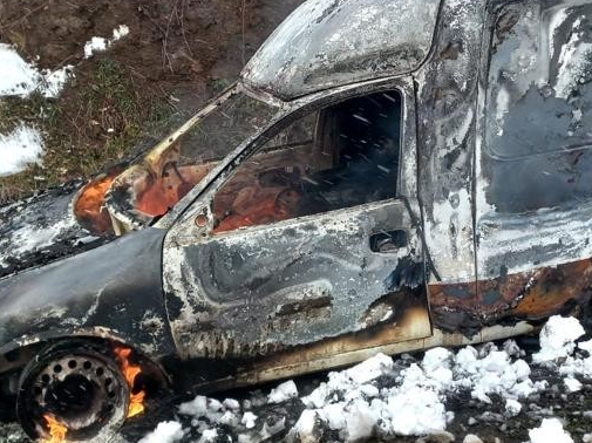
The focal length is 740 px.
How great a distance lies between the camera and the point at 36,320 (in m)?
3.49

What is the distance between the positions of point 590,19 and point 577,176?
0.78 metres

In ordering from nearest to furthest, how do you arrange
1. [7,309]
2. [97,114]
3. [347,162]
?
[7,309]
[347,162]
[97,114]

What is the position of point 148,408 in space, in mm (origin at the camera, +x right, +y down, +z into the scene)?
(-755, 952, 3843)

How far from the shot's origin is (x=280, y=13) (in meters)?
7.87

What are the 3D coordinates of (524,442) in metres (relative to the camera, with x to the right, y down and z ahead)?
(1.04, 1.00, 3.42)

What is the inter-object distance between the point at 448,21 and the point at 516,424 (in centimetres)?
196

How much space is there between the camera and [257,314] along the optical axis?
11.9 ft

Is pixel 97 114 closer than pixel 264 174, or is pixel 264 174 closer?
pixel 264 174

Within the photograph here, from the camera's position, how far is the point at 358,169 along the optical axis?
4.04 metres

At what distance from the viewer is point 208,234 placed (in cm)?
356

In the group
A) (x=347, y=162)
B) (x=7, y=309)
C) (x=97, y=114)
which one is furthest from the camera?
(x=97, y=114)

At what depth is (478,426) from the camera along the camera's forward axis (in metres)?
3.57

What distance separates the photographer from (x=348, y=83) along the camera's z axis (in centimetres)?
365

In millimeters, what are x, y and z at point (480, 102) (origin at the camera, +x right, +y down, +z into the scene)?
(902, -585, 3631)

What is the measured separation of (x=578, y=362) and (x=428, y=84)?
5.41ft

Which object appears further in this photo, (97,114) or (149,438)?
(97,114)

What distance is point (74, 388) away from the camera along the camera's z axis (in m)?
3.69

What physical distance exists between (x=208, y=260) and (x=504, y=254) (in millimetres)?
1488

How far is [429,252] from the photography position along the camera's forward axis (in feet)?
12.2

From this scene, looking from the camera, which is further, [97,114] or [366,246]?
[97,114]

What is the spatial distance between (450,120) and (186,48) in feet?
15.9

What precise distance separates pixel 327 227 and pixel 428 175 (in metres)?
0.56
